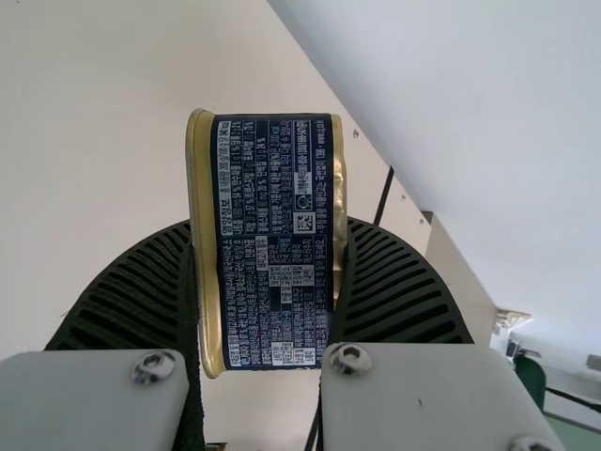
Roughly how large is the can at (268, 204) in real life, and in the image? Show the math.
Real size ≈ 8.1 cm
Opposite edges: (262, 115), (280, 368)
Apparent size = sqrt((280 - 262)^2 + (368 - 115)^2) = 254 px
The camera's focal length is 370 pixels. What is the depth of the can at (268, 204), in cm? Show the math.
Distance from the camera = focal length * real size / apparent size = 370 * 8.1 / 254 = 11.8 cm
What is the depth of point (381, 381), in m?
0.062
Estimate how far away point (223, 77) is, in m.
0.453
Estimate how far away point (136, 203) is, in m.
0.385
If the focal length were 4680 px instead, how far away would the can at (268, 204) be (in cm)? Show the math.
Distance from the camera = focal length * real size / apparent size = 4680 * 8.1 / 254 = 149.2 cm
